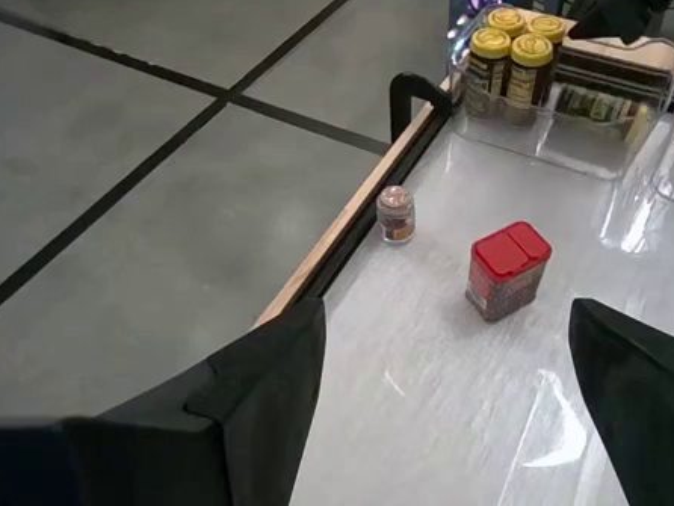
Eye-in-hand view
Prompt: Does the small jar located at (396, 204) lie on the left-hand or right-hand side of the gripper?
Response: Left, as far as I can tell.

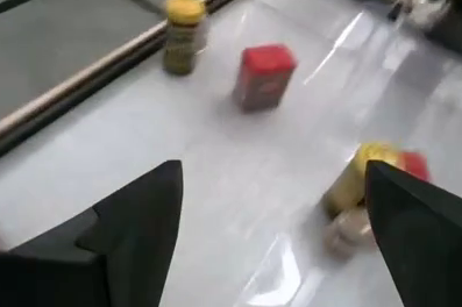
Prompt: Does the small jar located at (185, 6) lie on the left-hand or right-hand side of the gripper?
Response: Left, as far as I can tell.

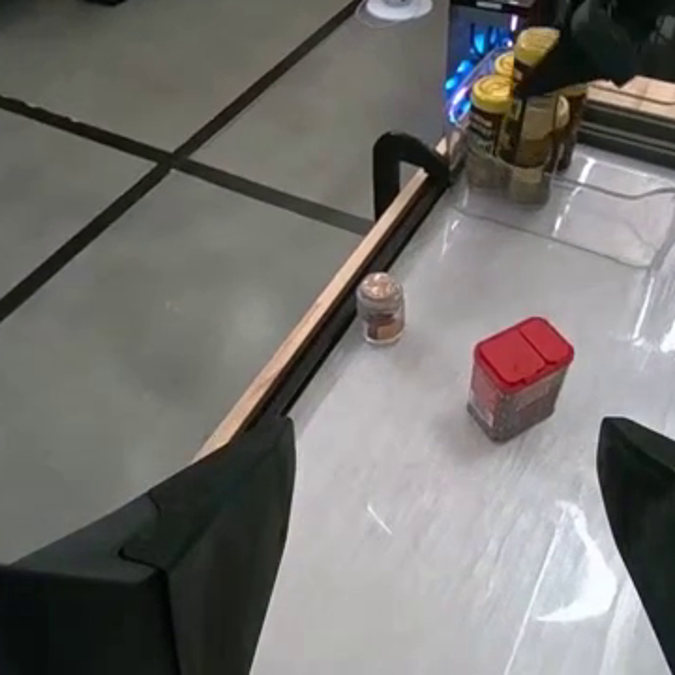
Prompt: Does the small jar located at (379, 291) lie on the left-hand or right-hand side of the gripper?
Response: Left, as far as I can tell.

